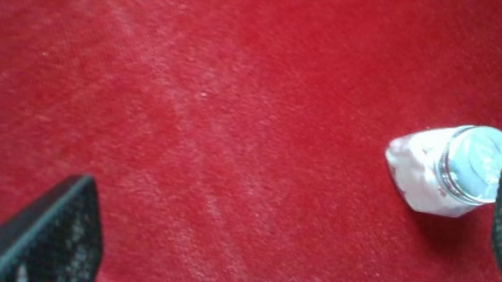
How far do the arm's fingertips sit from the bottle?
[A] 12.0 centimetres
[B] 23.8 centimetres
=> [A] 12.0 centimetres
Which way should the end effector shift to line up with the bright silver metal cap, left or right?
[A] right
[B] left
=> [A] right
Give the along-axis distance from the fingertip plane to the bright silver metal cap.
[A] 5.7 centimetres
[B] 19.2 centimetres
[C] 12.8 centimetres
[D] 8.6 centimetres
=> [D] 8.6 centimetres
